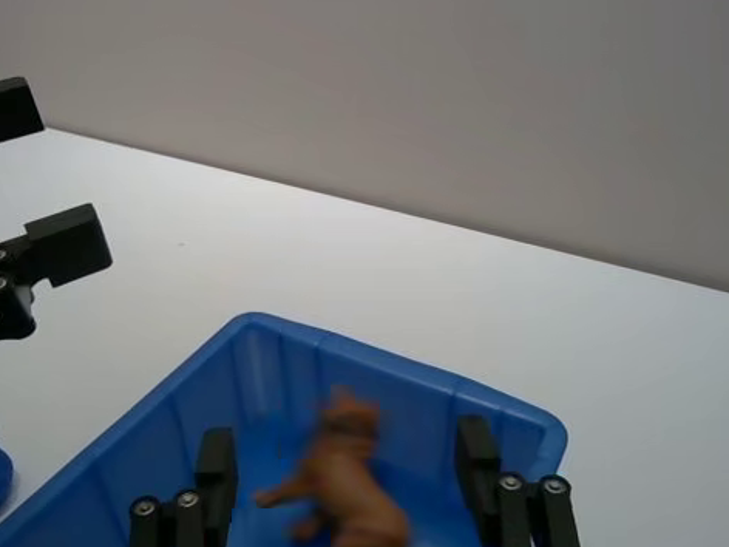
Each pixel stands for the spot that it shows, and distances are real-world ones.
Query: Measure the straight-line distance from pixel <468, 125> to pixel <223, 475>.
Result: My estimate is 16.3 in.
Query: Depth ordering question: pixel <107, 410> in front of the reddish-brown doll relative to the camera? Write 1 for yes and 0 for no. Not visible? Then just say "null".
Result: 0.
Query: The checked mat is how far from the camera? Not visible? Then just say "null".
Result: null
